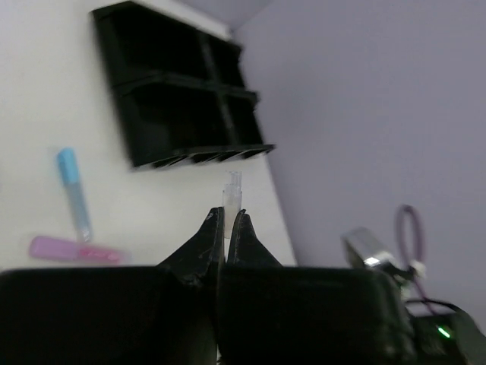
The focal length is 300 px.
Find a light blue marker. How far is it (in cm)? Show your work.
Location: (66, 157)
Opposite edges: (64, 148), (84, 241)
Size in pixels = sqrt((84 - 64)^2 + (241 - 148)^2) = 95 px
Physical size ≈ 11.5 cm
Depth = focal length * physical size / size in pixels = 300 * 11.5 / 95 = 36.3 cm
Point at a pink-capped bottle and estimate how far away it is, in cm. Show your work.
Location: (46, 247)
Opposite edges: (30, 246), (127, 257)
Size in pixels = sqrt((127 - 30)^2 + (257 - 246)^2) = 98 px
Physical size ≈ 11.3 cm
Depth = focal length * physical size / size in pixels = 300 * 11.3 / 98 = 34.6 cm
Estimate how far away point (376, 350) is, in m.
0.029
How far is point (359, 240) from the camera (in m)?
0.265
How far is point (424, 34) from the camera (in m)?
0.571
